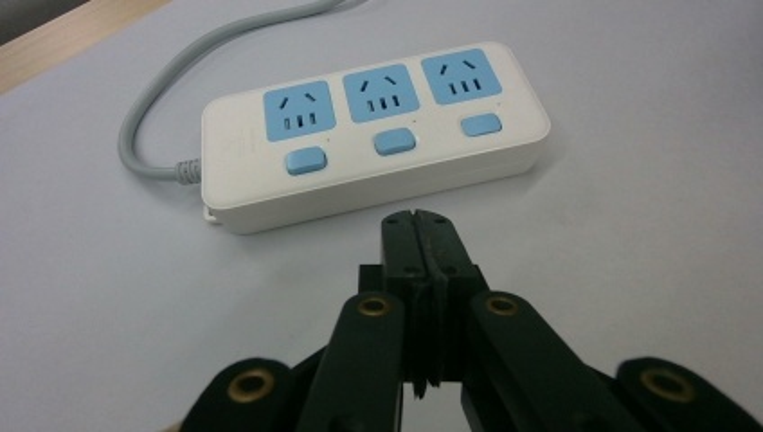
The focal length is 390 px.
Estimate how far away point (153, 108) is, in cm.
24.6
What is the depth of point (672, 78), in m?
0.230
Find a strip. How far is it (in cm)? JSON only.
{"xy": [375, 130], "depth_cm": 18.8}
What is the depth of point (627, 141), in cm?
21.2
